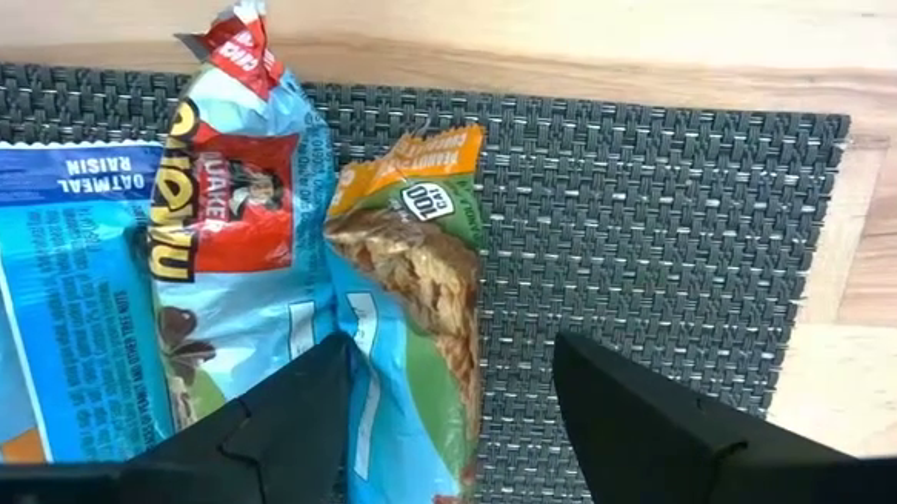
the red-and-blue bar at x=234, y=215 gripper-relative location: 4.4 cm to the left, 3.3 cm up and 0.4 cm back.
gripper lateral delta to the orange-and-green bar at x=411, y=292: 1.1 cm to the left.
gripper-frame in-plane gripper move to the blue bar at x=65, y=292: 7.7 cm to the left and 1.9 cm up.
